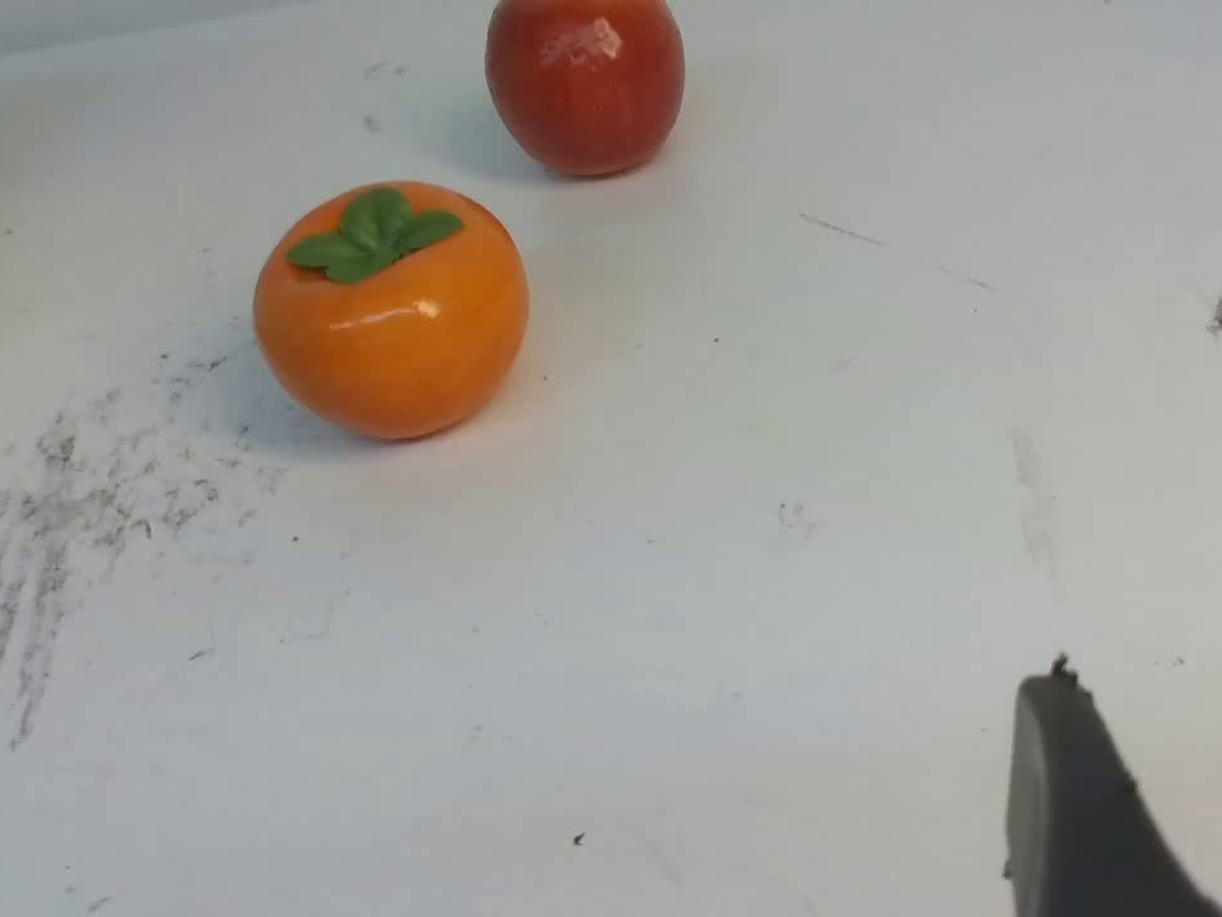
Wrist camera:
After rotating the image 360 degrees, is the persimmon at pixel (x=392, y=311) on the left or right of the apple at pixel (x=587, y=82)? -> left
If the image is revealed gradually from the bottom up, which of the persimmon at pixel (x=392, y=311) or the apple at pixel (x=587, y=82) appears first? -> the persimmon
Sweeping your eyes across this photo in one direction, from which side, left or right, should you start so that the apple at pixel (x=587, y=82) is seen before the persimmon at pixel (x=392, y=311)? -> right
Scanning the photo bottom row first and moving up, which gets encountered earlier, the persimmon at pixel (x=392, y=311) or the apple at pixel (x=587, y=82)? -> the persimmon
